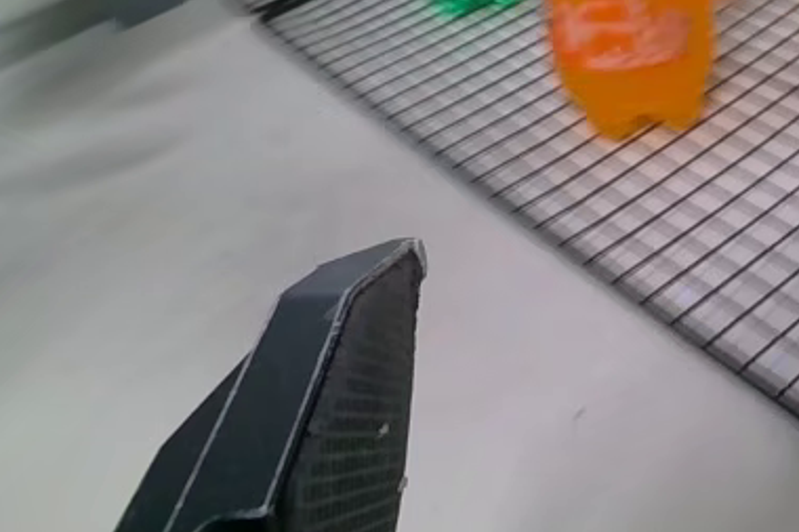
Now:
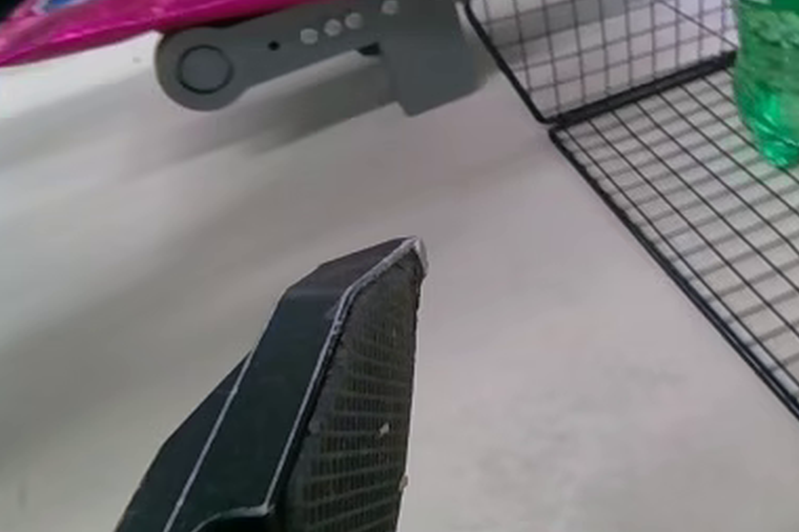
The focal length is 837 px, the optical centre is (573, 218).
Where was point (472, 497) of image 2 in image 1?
[206, 279]
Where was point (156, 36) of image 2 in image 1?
out of view
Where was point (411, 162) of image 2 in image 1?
[130, 63]
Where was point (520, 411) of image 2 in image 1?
[243, 216]
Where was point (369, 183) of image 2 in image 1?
[91, 86]
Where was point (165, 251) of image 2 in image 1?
out of view
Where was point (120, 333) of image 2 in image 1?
out of view
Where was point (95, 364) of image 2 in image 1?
out of view
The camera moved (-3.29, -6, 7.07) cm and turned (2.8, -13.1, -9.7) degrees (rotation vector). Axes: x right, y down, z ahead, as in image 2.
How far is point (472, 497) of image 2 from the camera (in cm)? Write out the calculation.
In image 1: (206, 279)
Lens distortion: small
Without the rotation = (206, 279) rotated by (-2.8, 13.1, 9.7) degrees = (407, 271)
Parallax in y = 271 − 497 = -226 px
Pixels from centre = 271 − 218 = 53 px
Depth = (focal length × move down − pixels from centre × move ahead) / parallax = (837 × (-6) − 53 × 7.07) / (-226) = (-5022 − 374.71) / (-226) = -5396.71 / (-226) = 23.9 cm
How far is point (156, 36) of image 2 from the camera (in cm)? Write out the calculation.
In image 1: out of view, so can't triangulate
Depth ≈ 59.0 cm
